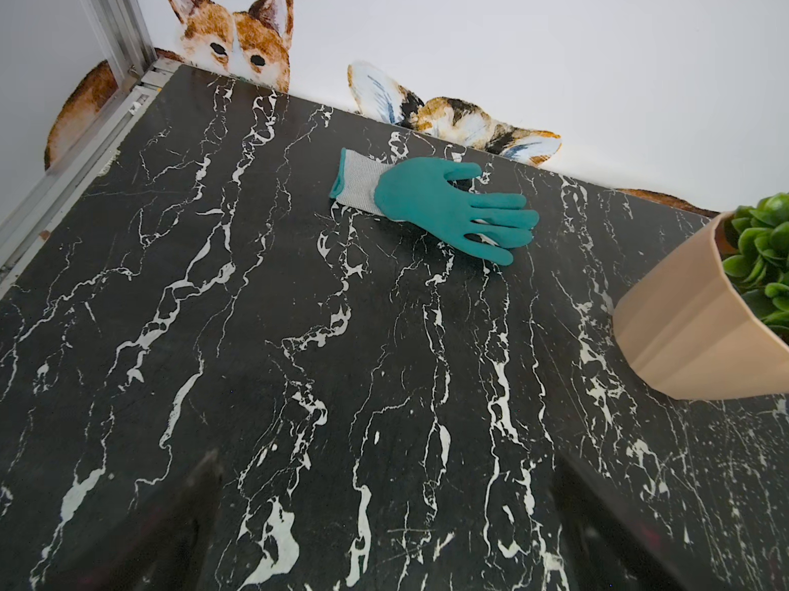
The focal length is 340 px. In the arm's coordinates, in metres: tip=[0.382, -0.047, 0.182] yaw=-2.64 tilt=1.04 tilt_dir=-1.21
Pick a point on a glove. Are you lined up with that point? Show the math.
Glove: pixel (441, 209)
Where the gripper would land if lowered straight down: (334, 494)
Gap right in the image ≈ 0.087 m
Gap up in the image ≈ 0.238 m
Image right, in the arm's axes = (cos(yaw), sin(yaw)) = (cos(-2.64), sin(-2.64)) = (-0.877, -0.481)
Image up, in the arm's axes = (-sin(yaw), cos(yaw)) = (0.481, -0.877)
Move = gap right · image right + gap up · image up = 0.087 · (-0.877, -0.481) + 0.238 · (0.481, -0.877) = (0.038, -0.251) m
Target = tip + move = (0.382, -0.047) + (0.038, -0.251) = (0.420, -0.298) m
Distance to move = √(0.038² + (-0.251)²) = 0.254 m
Lined up (within 0.02 m)? 0.254 ≥ 0.02, so no
